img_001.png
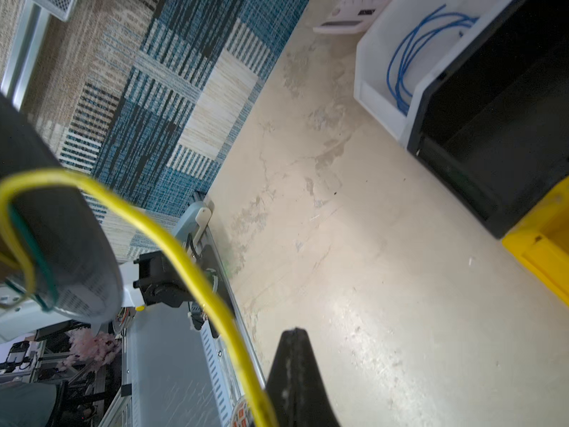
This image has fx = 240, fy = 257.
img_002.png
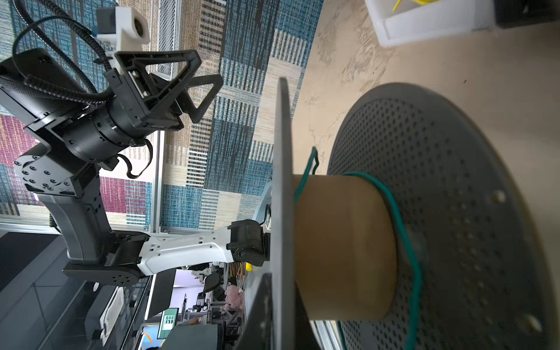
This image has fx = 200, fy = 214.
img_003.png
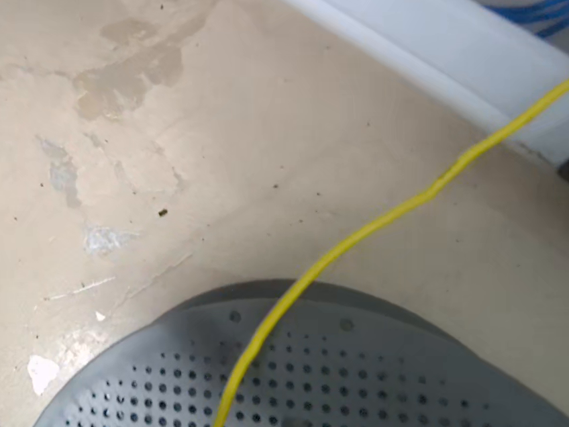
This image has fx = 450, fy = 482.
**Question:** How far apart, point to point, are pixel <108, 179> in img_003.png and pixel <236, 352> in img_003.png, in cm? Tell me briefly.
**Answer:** Roughly 11.2 cm.

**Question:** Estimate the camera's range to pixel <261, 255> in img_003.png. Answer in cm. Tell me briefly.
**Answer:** I'd say 20.3 cm.

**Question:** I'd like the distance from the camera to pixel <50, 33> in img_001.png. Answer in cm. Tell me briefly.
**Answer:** Maybe 45.8 cm.

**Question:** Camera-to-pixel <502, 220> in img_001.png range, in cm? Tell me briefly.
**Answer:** 18.1 cm from the camera.

